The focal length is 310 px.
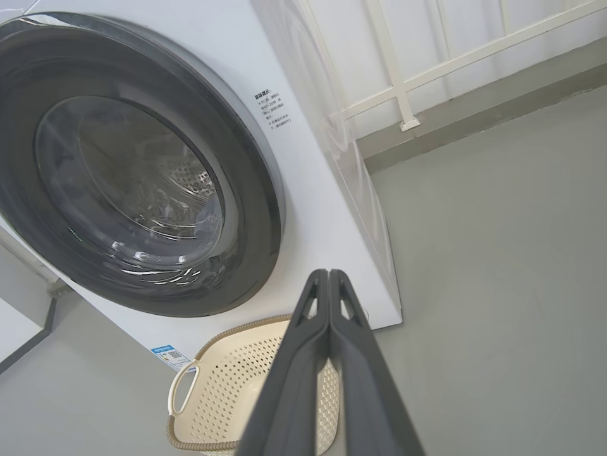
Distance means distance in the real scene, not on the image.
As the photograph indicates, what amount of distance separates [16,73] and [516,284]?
2.626ft

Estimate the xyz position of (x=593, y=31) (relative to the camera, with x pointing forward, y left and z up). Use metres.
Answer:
(0.950, -0.976, 0.664)

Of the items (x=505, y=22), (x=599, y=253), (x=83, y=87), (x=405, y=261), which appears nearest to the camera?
(x=83, y=87)

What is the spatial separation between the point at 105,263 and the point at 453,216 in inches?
30.11

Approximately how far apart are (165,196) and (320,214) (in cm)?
25.9

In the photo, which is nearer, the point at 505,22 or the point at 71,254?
the point at 71,254

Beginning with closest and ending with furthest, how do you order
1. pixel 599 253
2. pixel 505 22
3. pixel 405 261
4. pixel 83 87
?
pixel 83 87 → pixel 599 253 → pixel 405 261 → pixel 505 22

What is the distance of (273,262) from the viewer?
45.9 centimetres

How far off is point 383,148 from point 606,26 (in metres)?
0.85

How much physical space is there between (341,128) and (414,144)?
56.5cm

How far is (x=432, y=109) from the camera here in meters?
1.15

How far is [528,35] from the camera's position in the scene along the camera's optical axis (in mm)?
945

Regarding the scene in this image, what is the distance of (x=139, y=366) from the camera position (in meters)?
0.90

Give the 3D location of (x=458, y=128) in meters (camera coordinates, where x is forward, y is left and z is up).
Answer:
(1.047, -0.540, 0.343)

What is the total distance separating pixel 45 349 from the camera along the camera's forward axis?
1.30 meters

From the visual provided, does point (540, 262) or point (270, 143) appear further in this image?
point (540, 262)

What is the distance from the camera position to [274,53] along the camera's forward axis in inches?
13.75

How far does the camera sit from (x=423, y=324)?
572 millimetres

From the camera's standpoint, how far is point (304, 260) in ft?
1.69

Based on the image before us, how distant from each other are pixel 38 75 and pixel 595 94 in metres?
1.35

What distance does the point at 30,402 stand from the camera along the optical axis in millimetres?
1046

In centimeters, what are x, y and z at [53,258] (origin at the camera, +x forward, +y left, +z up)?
(52.7, 41.6, -5.0)

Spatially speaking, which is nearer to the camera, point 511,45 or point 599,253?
point 599,253
